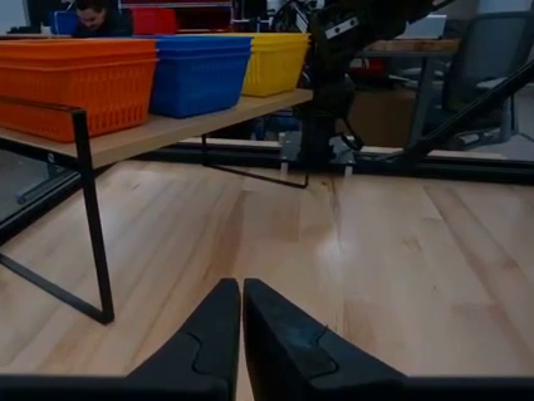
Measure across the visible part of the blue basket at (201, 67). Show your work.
Physical size ≈ 7.2 cm
Edge pixels: (197, 37), (197, 115)
Apparent size = 115 − 37 = 78 px
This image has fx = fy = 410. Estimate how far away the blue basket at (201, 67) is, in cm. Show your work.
Depth = focal length × physical size ÷ apparent size = 410 × 7.2 ÷ 78 = 37.8 cm
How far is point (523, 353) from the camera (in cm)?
31.1
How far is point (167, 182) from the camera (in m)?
0.658
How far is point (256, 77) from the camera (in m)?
0.495
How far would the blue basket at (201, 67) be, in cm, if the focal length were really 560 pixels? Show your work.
Depth = focal length × physical size ÷ apparent size = 560 × 7.2 ÷ 78 = 51.7 cm
